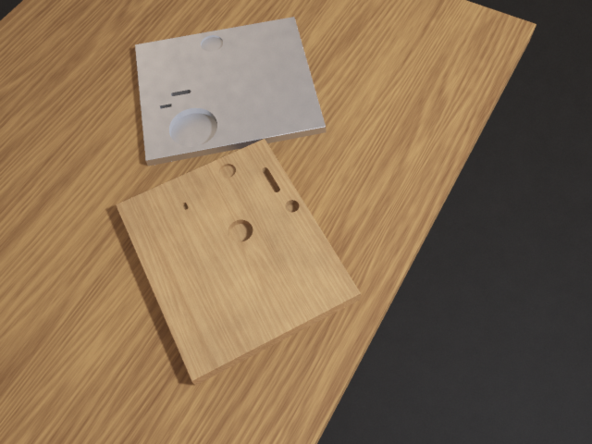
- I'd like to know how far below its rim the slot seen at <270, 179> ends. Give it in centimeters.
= 0.8
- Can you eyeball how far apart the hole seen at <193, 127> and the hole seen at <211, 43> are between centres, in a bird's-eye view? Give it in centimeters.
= 12.2
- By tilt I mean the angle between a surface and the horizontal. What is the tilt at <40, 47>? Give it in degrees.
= 0
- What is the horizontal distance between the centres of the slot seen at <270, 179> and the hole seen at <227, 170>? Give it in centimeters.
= 4.6
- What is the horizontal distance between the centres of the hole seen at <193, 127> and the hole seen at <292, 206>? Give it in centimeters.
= 14.9
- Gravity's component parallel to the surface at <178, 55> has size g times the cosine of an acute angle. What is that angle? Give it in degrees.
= 90
